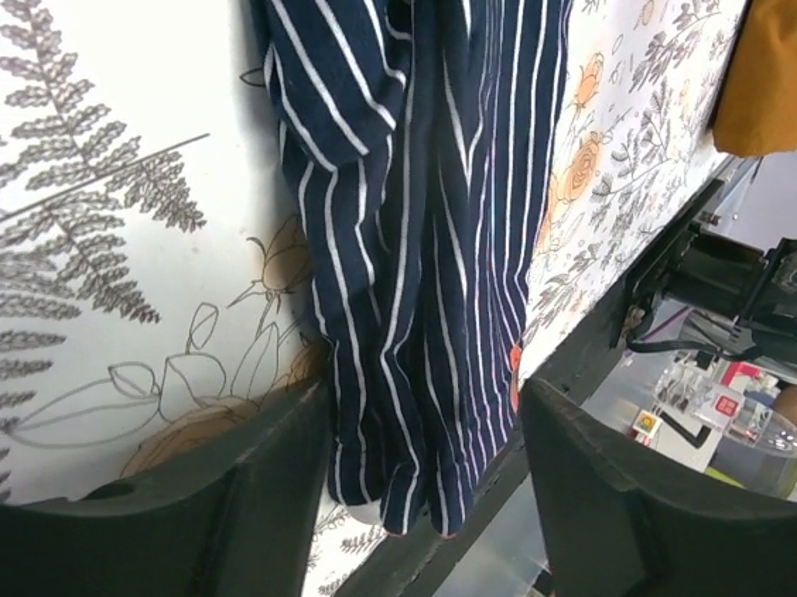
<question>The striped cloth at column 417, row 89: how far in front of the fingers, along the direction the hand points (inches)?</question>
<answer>0.6 in</answer>
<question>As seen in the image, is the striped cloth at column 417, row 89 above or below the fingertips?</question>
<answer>above</answer>
